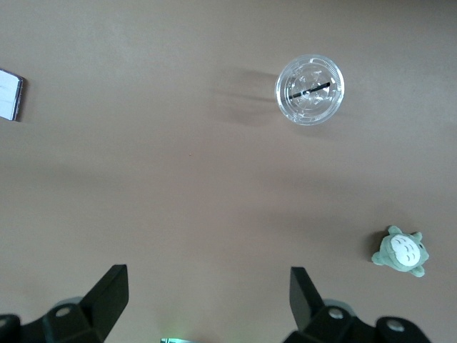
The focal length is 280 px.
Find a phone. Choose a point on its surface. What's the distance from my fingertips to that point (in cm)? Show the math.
Where the fingertips would meet: pixel (212, 273), depth: about 16.4 cm
Phone: pixel (9, 96), depth: about 51.6 cm
Forward = object depth - fingertip depth = 51.6 - 16.4 = 35.2 cm
Right of the fingertips: about -40.5 cm
Down from the fingertips: about -20.4 cm
Distance = sqrt(forward^2 + right^2 + down^2) = sqrt(35.2^2 + (-40.5)^2 + (-20.4)^2) = 57.4 cm
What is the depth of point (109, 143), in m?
0.556
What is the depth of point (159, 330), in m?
0.669
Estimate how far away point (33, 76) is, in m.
0.524
